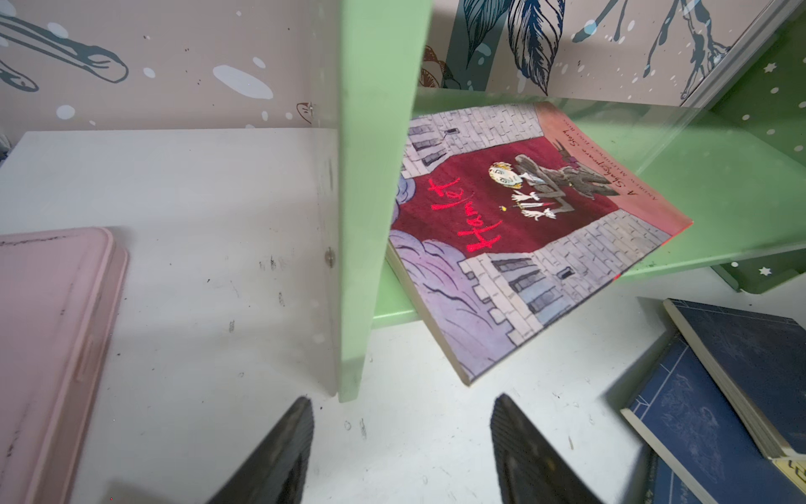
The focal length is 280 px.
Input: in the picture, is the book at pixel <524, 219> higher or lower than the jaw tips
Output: higher
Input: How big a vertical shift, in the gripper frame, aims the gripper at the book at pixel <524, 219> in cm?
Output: 3.2 up
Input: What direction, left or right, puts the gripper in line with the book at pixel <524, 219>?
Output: right
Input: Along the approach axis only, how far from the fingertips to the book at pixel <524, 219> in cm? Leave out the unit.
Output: 7.9
